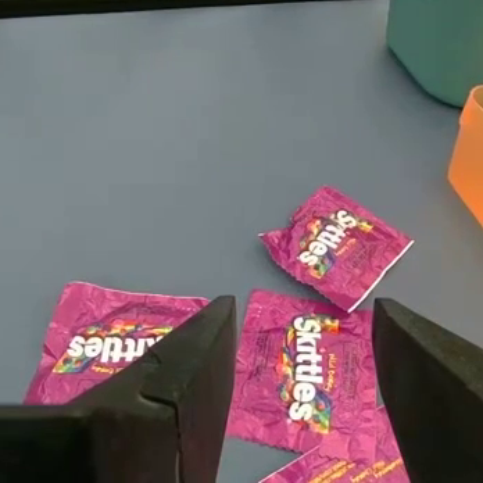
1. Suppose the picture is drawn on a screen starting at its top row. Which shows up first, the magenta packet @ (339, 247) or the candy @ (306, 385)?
The magenta packet
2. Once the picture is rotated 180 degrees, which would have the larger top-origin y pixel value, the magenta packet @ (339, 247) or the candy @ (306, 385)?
The magenta packet
